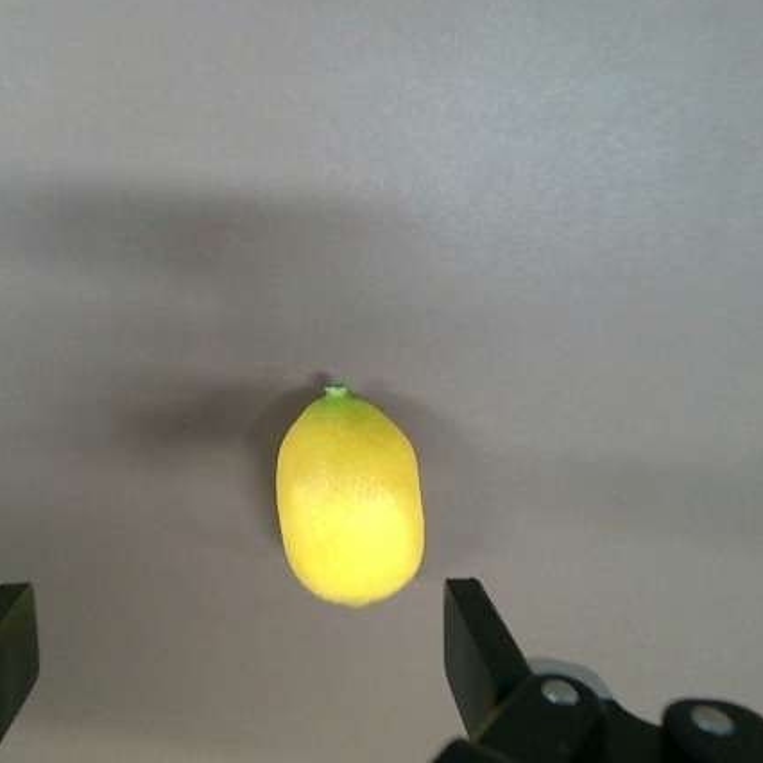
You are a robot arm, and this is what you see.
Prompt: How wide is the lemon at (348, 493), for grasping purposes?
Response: ~5.4 cm

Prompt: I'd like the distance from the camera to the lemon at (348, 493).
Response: ~25.5 cm

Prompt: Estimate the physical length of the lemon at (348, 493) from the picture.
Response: ~8.5 cm

